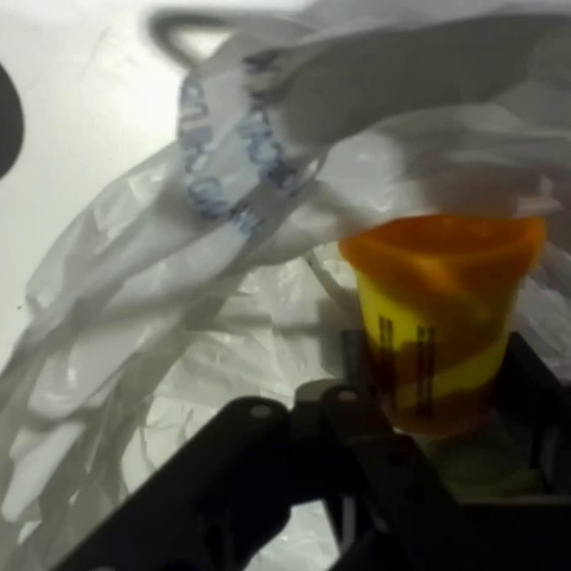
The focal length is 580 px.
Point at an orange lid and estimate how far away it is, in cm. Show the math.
Location: (441, 263)
Edge pixels: (342, 254), (538, 254)
Apparent size = 538 − 342 = 196 px
Actual size ≈ 4.4 cm
Depth = focal length × actual size / apparent size = 580 × 4.4 / 196 = 13.0 cm
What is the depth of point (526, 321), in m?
0.18
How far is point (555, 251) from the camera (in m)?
0.17
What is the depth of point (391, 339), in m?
0.14
